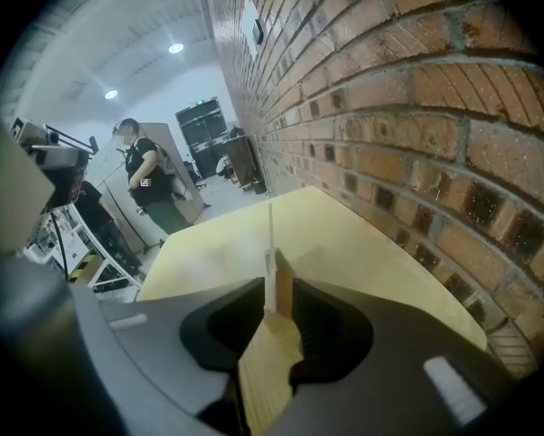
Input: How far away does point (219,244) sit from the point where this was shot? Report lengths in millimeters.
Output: I'd estimate 356 millimeters.
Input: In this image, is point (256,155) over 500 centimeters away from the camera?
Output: No.
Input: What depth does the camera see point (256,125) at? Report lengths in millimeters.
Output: Approximately 1192 millimeters.
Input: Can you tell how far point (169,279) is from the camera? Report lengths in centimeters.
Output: It's about 28.4 centimeters away.
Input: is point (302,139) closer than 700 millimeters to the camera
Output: Yes.
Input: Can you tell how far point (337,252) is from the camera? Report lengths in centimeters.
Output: Maybe 23.7 centimeters.
